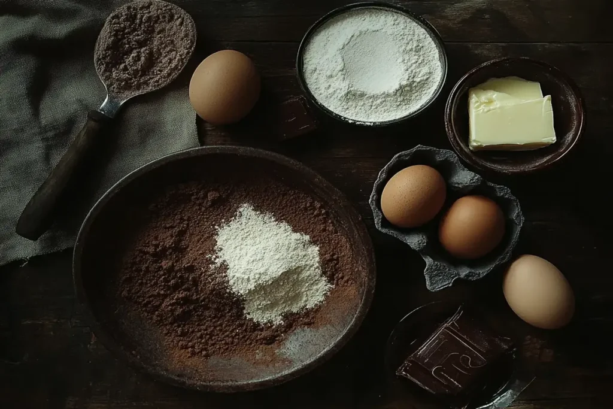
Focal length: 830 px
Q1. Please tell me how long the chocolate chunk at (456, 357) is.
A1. Lengthwise, the chocolate chunk at (456, 357) comes in at around 8.0 centimetres.

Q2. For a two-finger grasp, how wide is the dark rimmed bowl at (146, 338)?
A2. The real-world width of the dark rimmed bowl at (146, 338) is close to 23.5 centimetres.

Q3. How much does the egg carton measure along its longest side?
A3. The true length of the egg carton, not its pixel size, is 11.5 centimetres.

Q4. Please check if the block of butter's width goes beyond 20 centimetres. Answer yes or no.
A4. no

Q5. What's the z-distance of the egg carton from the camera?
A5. The egg carton appears at a camera distance of 64.8 centimetres.

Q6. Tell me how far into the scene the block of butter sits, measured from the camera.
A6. The block of butter appears at a camera distance of 65.5 centimetres.

